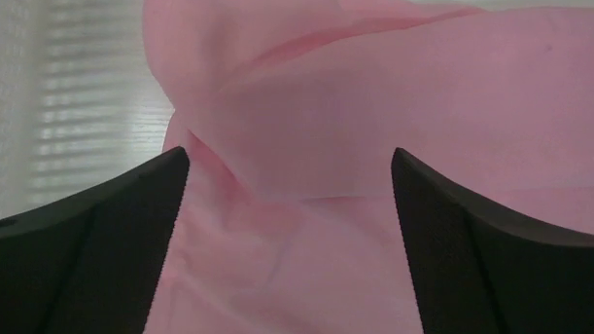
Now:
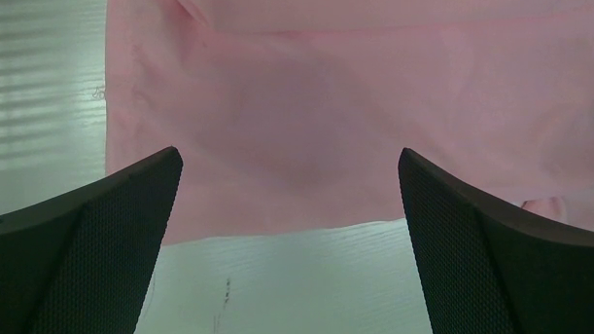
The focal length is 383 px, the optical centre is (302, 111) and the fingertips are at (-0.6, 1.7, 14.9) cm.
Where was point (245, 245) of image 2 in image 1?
out of view
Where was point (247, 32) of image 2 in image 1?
[290, 198]
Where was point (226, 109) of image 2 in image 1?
[262, 271]
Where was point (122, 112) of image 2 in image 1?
[162, 270]
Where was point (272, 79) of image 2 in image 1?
[310, 243]
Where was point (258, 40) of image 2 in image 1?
[299, 206]
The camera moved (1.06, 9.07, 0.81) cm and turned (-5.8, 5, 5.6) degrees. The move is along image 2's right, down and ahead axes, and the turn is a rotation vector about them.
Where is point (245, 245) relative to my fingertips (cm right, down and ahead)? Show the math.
Same point in image 1: out of view, so can't triangulate
Depth ≈ 28.6 cm
Right of the camera = (x - centre x) · depth / focal length = (245 - 302) · 28.6 / 383 = -4.3 cm
Down from the camera = (y - centre y) · depth / focal length = (245 - 111) · 28.6 / 383 = 10.0 cm
Offset = (right, down, depth) - fingertips = (-4.3, 10.0, 28.6) - (-0.6, 1.7, 14.9) = (-3.7, 8.3, 13.7) cm
Would the fingertips close on that exact spot? no
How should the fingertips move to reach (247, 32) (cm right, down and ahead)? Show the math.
Same point in image 1: (290, 198)
Lens distortion: small
Without the rotation = (290, 198) rotated by (5.8, -5, -5.6) degrees = (263, 161)
Shift in y = 161 - 32 = 129 px
Pixels from centre = 161 - 111 = 50 px
Depth = (focal length · move down - pixels from centre · move ahead) / shift = (383 · 9.07 - 50 · 0.81) / 129 = (3473.81 - 40.5) / 129 = 3433.31 / 129 = 26.6 cm
Right of the camera = (x - centre x) · depth / focal length = (247 - 302) · 26.6 / 383 = -3.8 cm
Down from the camera = (y - centre y) · depth / focal length = (32 - 111) · 26.6 / 383 = -5.5 cm
Offset = (right, down, depth) - fingertips = (-3.8, -5.5, 26.6) - (-0.6, 1.7, 14.9) = (-3.2, -7.2, 11.7) cm
Would the fingertips close on that exact spot? no
